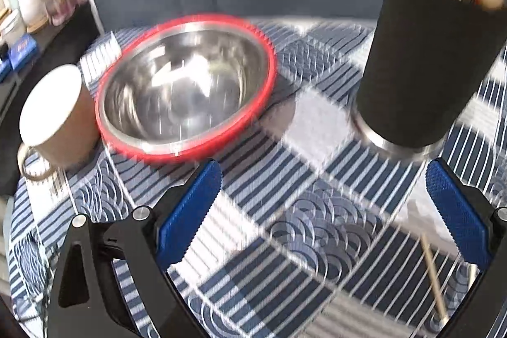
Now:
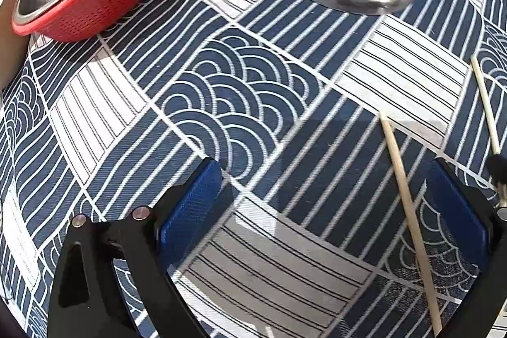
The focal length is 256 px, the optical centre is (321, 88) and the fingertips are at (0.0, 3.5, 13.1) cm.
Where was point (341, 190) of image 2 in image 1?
[396, 286]
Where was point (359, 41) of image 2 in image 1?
[408, 186]
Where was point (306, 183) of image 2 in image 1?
[375, 283]
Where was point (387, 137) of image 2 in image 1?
[425, 251]
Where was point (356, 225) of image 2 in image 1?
[405, 305]
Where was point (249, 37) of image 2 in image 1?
[333, 189]
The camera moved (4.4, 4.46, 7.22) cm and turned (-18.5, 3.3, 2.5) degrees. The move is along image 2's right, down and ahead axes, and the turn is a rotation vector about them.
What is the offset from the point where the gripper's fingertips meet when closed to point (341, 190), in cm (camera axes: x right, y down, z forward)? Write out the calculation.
In image 1: (396, 286)
Lens distortion: too large to triangulate
Depth by eye ≈ 11.8 cm
Right of the camera ≈ 1.0 cm
Down from the camera ≈ 5.0 cm
Offset = (right, down, depth) − fingertips = (1.0, 5.0, 11.8) − (0.0, 3.5, 13.1) = (1.0, 1.5, -1.3) cm
Would closing now pinch that exact spot? maybe
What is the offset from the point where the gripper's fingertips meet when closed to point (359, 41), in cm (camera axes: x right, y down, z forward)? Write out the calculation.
In image 1: (408, 186)
Lens distortion: too large to triangulate
Depth by eye ≈ 16.1 cm
Right of the camera = (x − centre x) × depth ÷ focal length = (359 − 321) × 16.1 ÷ 256 = 2.4 cm
Down from the camera = (y − centre y) × depth ÷ focal length = (41 − 88) × 16.1 ÷ 256 = -3.0 cm
Offset = (right, down, depth) − fingertips = (2.4, -3.0, 16.1) − (0.0, 3.5, 13.1) = (2.4, -6.5, 3.0) cm
Would closing now pinch that exact spot? no
